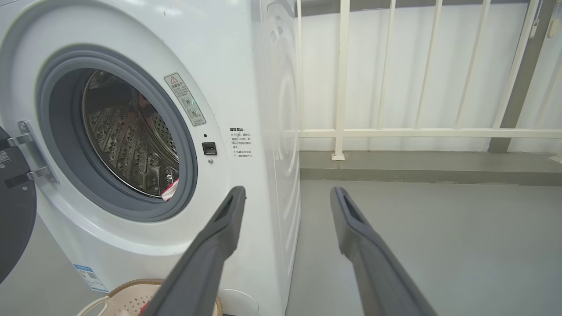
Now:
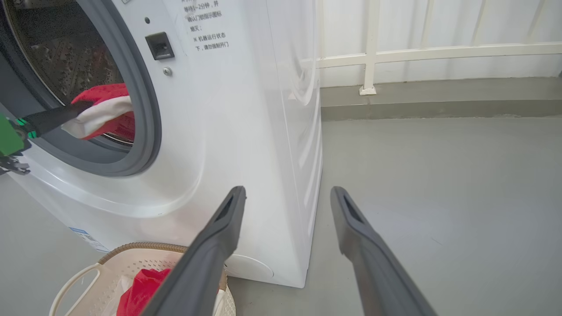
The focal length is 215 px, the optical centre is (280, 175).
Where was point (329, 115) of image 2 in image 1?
[306, 175]
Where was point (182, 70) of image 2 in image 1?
[220, 162]
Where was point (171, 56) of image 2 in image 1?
[215, 154]
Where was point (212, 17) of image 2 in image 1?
[245, 144]
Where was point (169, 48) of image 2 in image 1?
[215, 150]
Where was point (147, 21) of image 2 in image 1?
[205, 135]
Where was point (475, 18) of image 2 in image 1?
[417, 109]
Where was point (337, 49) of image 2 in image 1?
[314, 124]
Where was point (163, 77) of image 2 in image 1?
[206, 163]
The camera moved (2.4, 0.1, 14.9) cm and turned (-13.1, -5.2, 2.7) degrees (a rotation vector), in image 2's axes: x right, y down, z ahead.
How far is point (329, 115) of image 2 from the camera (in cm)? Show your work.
Same point in image 1: (306, 175)
Lens distortion: small
With the camera's turn undone = (306, 175) rotated by (13.1, 5.2, -2.7) degrees = (326, 123)
Parallax in y = 123 - 115 = 8 px, too small to triangulate
Depth by eye ≈ 102.1 cm
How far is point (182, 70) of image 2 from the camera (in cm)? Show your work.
Same point in image 1: (220, 162)
Lens distortion: small
With the camera's turn undone = (220, 162) rotated by (13.1, 5.2, -2.7) degrees = (237, 114)
Parallax in x = 237 - 182 = 55 px
Pixels from centre = 237 - 280 = -43 px
Depth = (focal length · move right - pixels from centre · move ahead) / parallax = (215 · 2.4 - (-43) · 14.9) / 55 = (516 - (-640.7)) / 55 = 1156.7 / 55 = 21.0 cm
